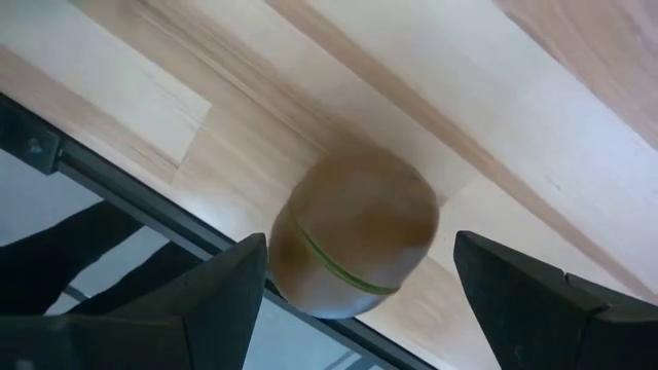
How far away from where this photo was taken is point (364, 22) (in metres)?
0.113

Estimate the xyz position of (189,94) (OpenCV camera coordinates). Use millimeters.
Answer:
(-56, -37, 132)

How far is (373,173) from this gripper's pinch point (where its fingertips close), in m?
0.023

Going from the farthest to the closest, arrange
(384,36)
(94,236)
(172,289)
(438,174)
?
(94,236)
(438,174)
(384,36)
(172,289)

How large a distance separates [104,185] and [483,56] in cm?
17.1

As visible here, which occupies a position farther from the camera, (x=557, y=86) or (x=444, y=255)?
(x=444, y=255)

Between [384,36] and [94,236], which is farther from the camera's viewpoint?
[94,236]

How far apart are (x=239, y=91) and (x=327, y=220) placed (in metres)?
0.063

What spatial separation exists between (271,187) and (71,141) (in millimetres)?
93

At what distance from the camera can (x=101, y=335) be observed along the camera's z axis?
4.0 cm

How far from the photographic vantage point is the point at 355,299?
11.1 cm

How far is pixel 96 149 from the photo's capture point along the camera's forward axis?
149 millimetres

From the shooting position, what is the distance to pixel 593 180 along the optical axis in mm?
127

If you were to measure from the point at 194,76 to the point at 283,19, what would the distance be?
42 millimetres

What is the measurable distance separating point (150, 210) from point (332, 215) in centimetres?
10.3

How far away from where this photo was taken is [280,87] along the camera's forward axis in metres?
0.127

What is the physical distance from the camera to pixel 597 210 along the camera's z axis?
132 millimetres

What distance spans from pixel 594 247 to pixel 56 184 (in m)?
0.249

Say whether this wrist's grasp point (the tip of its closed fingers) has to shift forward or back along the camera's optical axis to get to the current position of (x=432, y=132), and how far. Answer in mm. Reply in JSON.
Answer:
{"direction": "forward", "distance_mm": 18}

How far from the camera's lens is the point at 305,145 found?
0.445ft

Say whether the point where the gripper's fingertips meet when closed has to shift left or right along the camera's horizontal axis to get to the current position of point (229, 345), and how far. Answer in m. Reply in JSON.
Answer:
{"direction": "left", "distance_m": 0.034}

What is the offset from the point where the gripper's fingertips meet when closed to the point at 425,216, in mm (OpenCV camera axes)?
(22, -9, 3)

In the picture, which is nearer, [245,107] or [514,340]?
[514,340]

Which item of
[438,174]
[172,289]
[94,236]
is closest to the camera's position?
[172,289]

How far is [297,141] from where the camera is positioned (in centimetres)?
13.5

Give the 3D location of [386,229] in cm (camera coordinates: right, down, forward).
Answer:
(1.8, 1.3, 10.5)

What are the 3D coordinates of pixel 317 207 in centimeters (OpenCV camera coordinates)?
(-0.4, 0.6, 10.8)
